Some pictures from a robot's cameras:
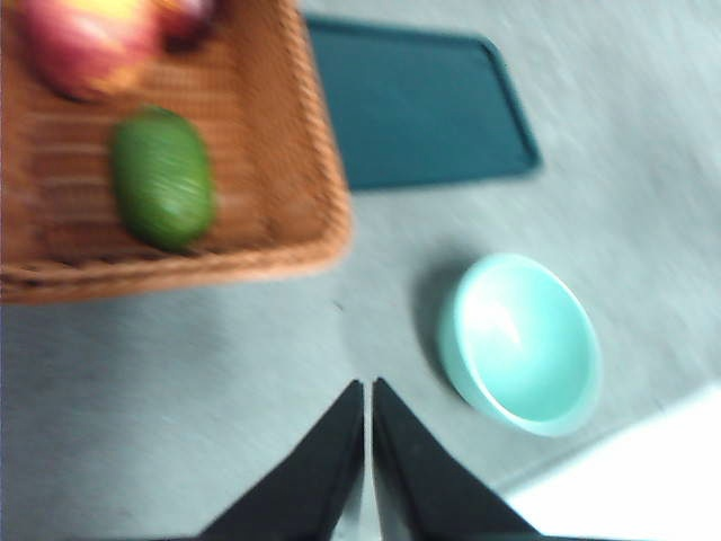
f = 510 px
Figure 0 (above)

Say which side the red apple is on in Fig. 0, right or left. left
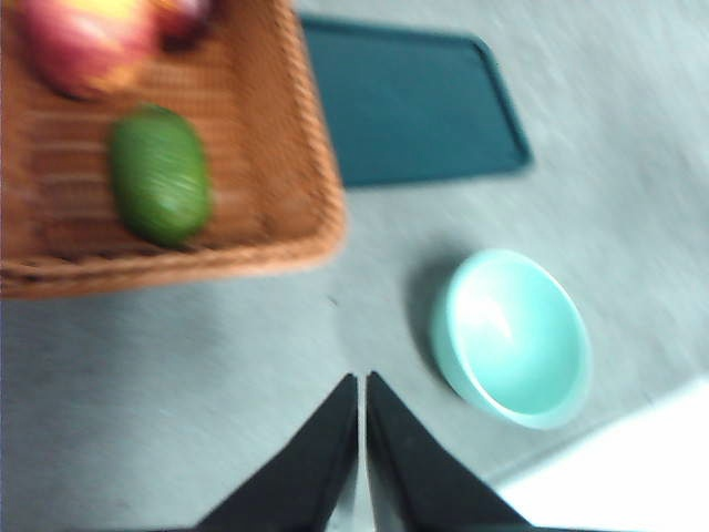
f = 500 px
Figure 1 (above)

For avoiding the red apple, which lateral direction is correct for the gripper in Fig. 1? right
